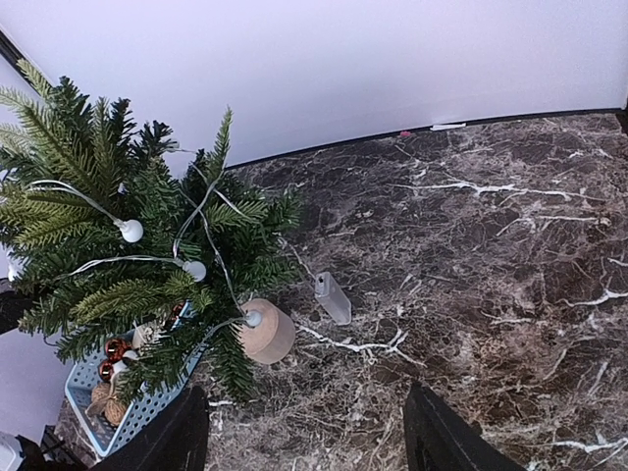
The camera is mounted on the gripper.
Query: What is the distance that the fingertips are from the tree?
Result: 202mm
